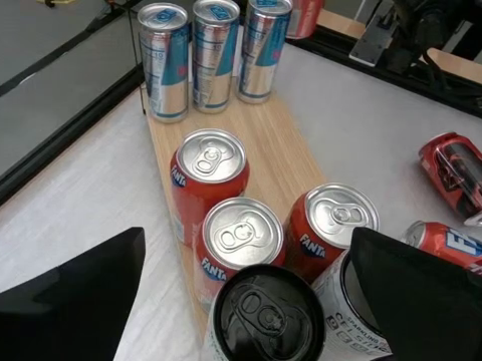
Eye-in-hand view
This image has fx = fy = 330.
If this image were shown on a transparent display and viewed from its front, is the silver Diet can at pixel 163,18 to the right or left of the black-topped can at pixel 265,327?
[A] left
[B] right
A

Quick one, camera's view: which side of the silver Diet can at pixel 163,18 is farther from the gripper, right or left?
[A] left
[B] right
A

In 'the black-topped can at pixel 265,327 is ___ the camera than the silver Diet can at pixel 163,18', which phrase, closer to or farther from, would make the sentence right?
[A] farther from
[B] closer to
B

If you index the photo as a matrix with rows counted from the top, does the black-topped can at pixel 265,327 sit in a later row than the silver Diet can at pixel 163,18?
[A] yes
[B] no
A

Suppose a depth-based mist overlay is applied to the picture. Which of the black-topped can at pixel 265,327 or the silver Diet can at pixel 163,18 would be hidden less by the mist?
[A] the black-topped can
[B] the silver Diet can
A

